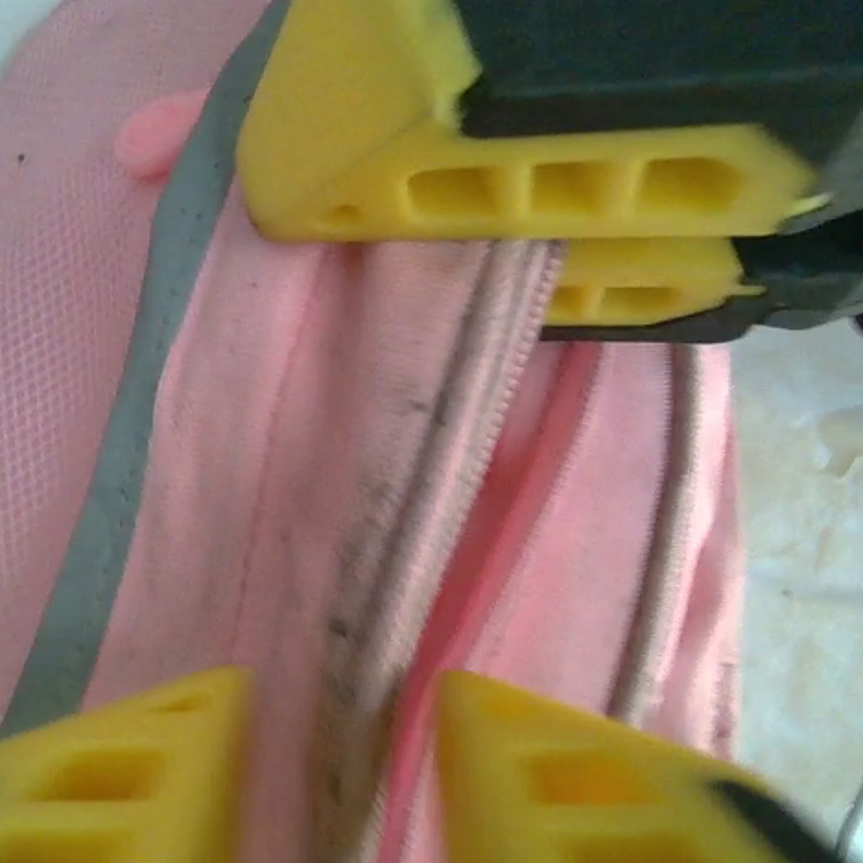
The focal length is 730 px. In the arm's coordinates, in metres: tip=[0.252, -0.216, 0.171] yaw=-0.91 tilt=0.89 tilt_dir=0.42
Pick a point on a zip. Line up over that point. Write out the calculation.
Zip: at (439, 472)
Going straight down, the gripper lands at: (219, 724)
Error right in the image ≈ 0.006 m
Error up in the image ≈ 0.026 m
Image right, in the arm's axes = (cos(yaw), sin(yaw)) = (cos(-0.91), sin(-0.91)) = (0.614, -0.790)
Image up, in the arm's axes = (-sin(yaw), cos(yaw)) = (0.790, 0.614)
Move = error right × image right + error up × image up = 0.006 × (0.614, -0.790) + 0.026 × (0.790, 0.614) = (0.024, 0.011) m
Target = tip + move = (0.252, -0.216) + (0.024, 0.011) = (0.276, -0.205) m
Length of the move = √(0.024² + 0.011²) = 0.026 m
Already lined up (within 0.02 m)? 0.026 ≥ 0.02, so no
